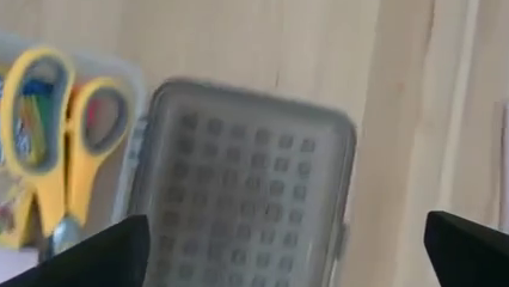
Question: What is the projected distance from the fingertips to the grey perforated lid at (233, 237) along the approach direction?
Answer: ~13.9 cm

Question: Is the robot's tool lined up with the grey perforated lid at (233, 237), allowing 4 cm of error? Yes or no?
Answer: No

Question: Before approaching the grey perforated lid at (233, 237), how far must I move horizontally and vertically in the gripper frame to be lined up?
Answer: 2.3 cm left; 8.3 cm down

